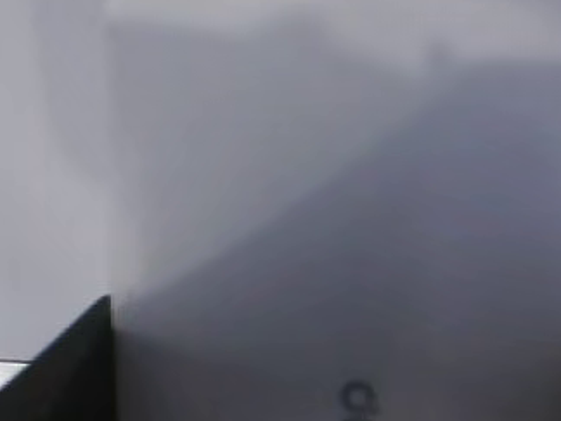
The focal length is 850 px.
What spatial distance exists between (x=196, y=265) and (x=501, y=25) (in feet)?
0.155

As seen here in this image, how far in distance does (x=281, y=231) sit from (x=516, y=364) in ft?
0.111

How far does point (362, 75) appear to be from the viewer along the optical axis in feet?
0.327

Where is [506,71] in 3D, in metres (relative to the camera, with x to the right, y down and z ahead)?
(0.027, -0.016, 0.098)

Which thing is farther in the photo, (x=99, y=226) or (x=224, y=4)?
(x=99, y=226)

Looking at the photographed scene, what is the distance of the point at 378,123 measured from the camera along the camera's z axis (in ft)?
0.330

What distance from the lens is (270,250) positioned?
0.105 meters

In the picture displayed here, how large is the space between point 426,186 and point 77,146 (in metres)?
0.180

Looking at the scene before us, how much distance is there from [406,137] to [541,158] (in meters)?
0.016

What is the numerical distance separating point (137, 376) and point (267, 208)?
27mm

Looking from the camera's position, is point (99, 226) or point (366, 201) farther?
point (99, 226)

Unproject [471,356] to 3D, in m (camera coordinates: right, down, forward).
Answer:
(0.024, 0.018, 0.106)

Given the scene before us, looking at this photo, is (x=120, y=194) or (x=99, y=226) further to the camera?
(x=99, y=226)

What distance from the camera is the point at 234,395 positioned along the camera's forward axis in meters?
0.111

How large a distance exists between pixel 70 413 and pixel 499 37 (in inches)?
2.47

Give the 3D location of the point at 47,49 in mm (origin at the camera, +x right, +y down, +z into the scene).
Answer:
(-69, -48, 261)

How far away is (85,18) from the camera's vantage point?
25.8cm

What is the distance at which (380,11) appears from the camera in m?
0.098

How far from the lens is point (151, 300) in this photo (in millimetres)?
109

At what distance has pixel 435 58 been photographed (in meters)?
0.098

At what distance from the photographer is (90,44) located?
258mm
